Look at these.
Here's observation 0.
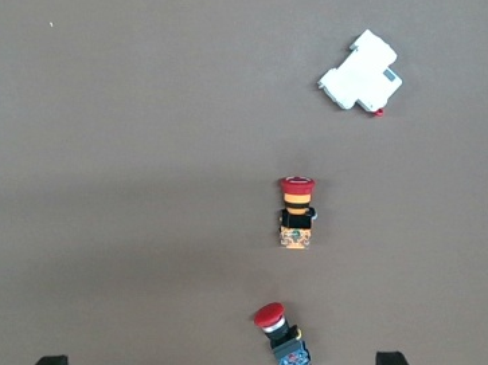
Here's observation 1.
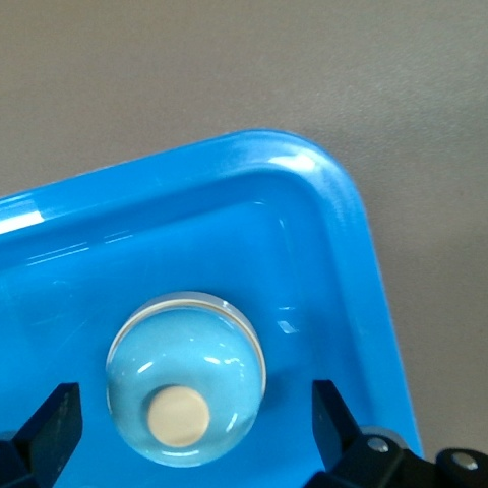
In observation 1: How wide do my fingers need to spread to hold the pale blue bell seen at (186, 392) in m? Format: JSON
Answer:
{"value_m": 0.057}
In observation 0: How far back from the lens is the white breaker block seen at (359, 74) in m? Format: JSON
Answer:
{"value_m": 0.539}
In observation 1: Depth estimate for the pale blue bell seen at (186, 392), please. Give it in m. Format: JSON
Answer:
{"value_m": 0.124}
